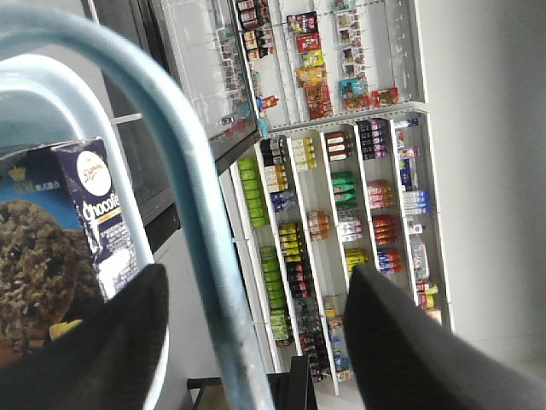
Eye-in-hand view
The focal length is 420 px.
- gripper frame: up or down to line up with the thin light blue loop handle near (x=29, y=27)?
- up
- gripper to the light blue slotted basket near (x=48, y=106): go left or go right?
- left
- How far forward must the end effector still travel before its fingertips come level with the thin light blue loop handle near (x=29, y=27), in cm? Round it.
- 3 cm
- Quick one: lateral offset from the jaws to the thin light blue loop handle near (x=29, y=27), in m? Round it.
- left: 0.07 m
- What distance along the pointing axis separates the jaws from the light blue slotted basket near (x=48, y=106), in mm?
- 138 mm
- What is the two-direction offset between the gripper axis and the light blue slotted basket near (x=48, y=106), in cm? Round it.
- left: 12 cm, up: 3 cm
